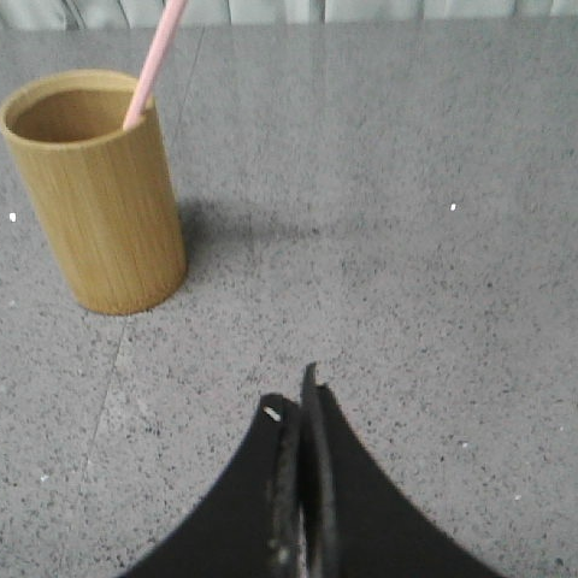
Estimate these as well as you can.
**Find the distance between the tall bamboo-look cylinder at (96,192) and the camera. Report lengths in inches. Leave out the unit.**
12.3

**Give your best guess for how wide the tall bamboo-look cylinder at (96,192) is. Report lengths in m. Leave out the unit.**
0.079

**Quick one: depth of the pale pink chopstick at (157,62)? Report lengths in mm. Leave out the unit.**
286

